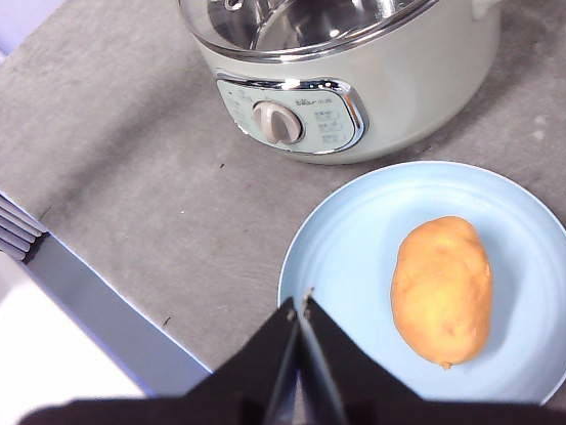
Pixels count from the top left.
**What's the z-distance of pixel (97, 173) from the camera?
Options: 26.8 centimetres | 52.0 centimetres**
52.0 centimetres

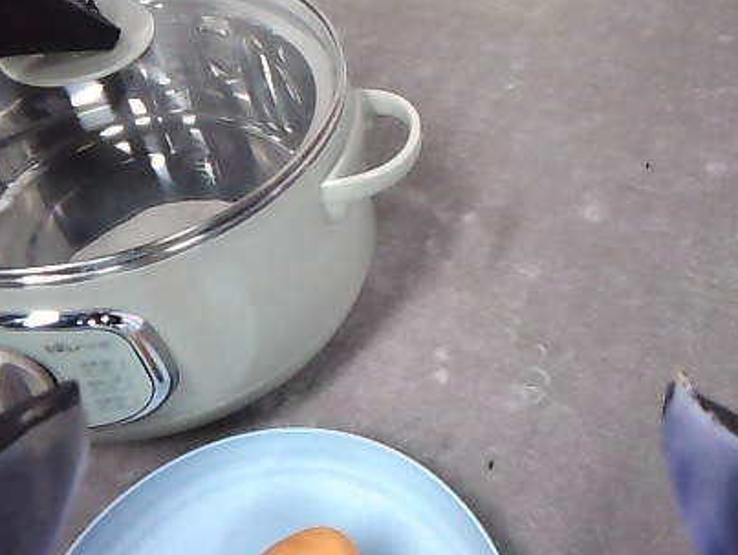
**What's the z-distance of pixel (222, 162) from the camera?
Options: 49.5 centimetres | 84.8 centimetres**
49.5 centimetres

